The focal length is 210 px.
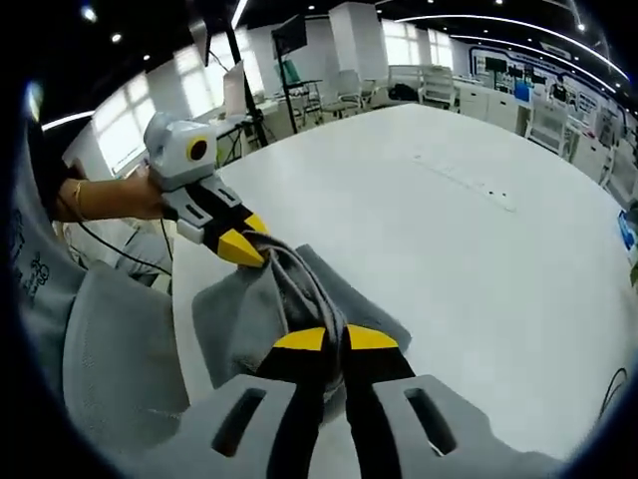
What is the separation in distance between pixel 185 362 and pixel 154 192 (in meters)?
0.224

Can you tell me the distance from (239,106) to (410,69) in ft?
8.540

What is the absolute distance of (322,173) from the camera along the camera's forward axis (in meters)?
0.472

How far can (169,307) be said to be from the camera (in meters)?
0.266

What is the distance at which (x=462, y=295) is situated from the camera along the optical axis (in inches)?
8.14

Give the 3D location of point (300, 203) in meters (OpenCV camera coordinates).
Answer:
(-0.057, -0.056, 0.398)

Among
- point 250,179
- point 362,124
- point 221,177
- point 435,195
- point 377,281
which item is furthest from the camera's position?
point 362,124

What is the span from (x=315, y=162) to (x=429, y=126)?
0.453 metres

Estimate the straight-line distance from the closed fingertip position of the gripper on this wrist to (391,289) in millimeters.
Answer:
125

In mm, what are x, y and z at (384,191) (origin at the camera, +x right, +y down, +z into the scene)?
(100, -77, 380)

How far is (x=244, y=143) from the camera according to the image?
1942mm

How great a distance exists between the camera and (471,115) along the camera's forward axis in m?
1.861

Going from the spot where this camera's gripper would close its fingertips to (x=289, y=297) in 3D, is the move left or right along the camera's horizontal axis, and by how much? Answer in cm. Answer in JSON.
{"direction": "left", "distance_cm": 4.1}

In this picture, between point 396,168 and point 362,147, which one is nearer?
point 396,168

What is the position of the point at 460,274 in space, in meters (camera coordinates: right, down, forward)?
(0.164, 0.054, 0.227)

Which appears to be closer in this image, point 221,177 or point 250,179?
point 250,179

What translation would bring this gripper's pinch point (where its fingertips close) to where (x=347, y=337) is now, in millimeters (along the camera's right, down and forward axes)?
(-3, -2, -31)

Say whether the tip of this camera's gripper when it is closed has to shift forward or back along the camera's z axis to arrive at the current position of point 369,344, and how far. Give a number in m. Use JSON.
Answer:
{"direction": "back", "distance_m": 0.043}

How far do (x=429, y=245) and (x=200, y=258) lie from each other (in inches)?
15.11

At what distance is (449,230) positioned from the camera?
0.928 feet

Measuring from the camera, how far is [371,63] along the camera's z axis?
3166mm

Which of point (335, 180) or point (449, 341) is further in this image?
point (335, 180)

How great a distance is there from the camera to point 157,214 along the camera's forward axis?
19.4 cm

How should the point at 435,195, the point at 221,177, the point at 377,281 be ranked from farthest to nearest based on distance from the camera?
the point at 221,177
the point at 435,195
the point at 377,281

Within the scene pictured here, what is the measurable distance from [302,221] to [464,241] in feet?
0.855

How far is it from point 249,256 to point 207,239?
0.048m

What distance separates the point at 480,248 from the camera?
246 mm
